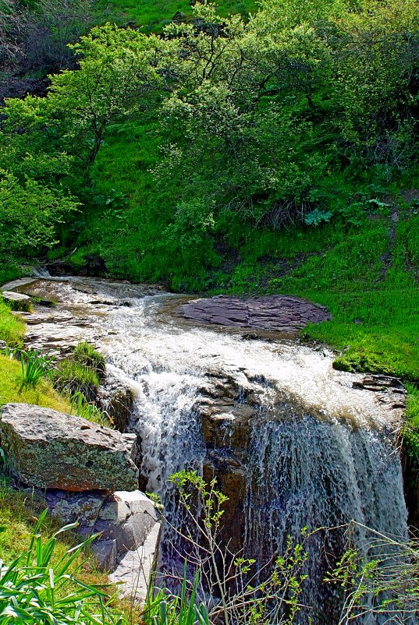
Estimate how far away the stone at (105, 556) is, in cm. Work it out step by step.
Endpoints: (108, 539), (108, 573)
True size ≈ 28.7 cm
Size in pixels = 573 - 539 = 34 px
Focal length ≈ 480 px
Depth = focal length * true size / size in pixels = 480 * 28.7 / 34 = 405.2 cm
